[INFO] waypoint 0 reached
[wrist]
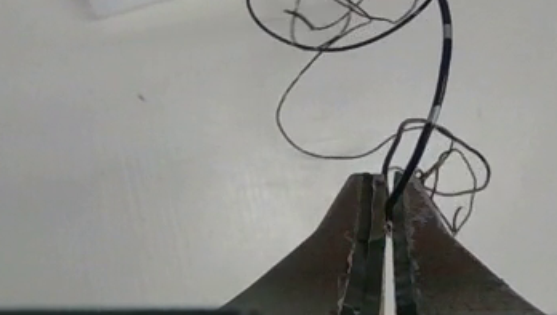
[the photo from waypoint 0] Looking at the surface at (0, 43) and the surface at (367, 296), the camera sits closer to the surface at (367, 296).
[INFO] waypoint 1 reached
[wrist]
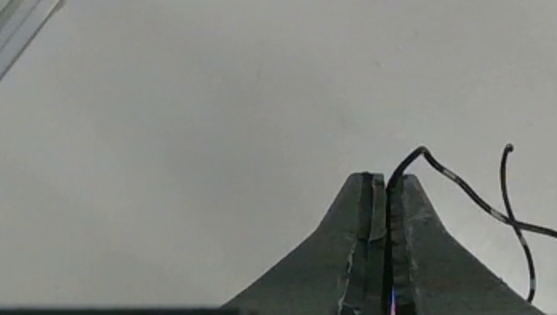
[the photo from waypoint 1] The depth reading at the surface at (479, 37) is 15.8 inches.
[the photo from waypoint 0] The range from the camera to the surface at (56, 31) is 18.1 inches.
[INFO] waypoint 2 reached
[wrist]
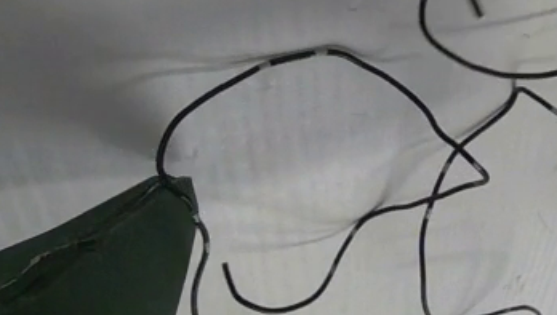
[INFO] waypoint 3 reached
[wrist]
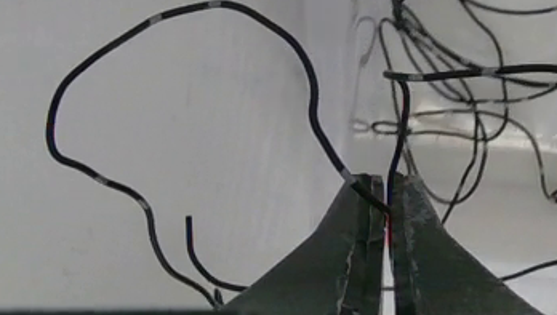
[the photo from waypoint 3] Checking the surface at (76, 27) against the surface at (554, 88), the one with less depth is the surface at (554, 88).
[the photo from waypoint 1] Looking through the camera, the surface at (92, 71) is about 17.0 inches away.
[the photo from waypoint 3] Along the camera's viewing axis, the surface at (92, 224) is 13.5 inches out.
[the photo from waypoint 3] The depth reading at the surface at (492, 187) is 10.7 inches.
